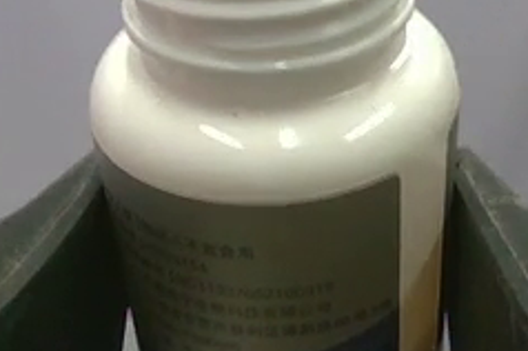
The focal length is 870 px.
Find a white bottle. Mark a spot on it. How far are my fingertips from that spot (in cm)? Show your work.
Where the fingertips would meet: at (290, 167), depth ≈ 14.9 cm
White bottle: at (273, 183), depth ≈ 9.9 cm
Ahead = object depth - fingertip depth = 9.9 - 14.9 = -5.0 cm
Right of the fingertips ≈ 0.0 cm
Down from the fingertips ≈ -0.4 cm
Distance = √(ahead² + right² + down²) = √((-5.0)² + 0.0² + (-0.4)²) = 5.0 cm
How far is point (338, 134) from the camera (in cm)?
10.0
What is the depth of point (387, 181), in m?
0.103
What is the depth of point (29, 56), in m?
0.740
